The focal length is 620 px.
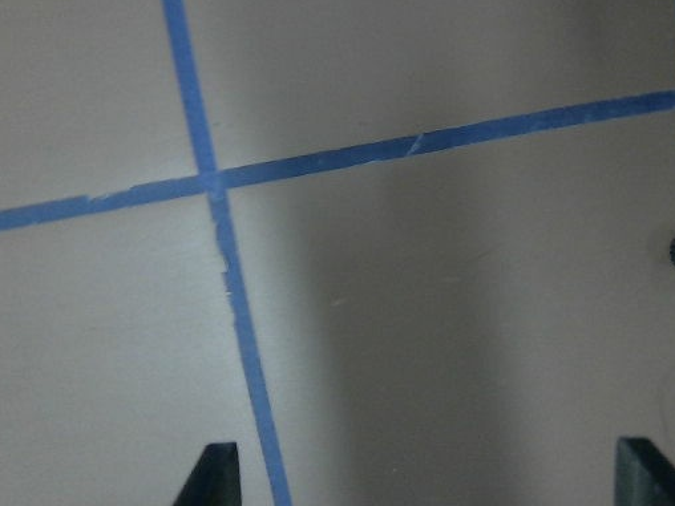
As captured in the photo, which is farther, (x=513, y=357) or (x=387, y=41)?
(x=513, y=357)

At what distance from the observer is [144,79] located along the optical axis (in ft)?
0.932

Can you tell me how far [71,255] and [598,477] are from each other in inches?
11.58

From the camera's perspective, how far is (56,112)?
29.0 centimetres

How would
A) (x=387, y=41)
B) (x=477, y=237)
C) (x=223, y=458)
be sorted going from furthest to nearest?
1. (x=477, y=237)
2. (x=387, y=41)
3. (x=223, y=458)

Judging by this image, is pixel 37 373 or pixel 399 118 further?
pixel 37 373

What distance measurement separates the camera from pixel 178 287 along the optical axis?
309mm

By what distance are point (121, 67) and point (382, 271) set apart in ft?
0.501

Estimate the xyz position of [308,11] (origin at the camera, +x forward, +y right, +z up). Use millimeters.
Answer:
(273, -13, 108)

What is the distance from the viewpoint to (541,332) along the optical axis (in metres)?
0.305

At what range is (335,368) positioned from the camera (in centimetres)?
31.5

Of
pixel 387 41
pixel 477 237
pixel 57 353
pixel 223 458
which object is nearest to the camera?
pixel 223 458

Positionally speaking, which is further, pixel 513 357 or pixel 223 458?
pixel 513 357

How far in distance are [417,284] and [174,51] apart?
0.516 ft

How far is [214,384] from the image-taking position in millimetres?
321

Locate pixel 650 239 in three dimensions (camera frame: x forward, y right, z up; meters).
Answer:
(0.291, 0.152, 0.006)

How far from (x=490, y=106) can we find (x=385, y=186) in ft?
0.200

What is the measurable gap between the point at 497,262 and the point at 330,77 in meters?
0.119

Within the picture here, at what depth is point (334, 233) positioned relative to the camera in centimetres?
29.7

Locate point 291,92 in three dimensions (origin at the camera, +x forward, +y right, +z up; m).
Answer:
(0.282, -0.021, 0.074)

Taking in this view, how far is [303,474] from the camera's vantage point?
1.088 feet

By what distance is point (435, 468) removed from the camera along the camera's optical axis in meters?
0.327

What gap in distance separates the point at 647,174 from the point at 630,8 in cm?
7.7
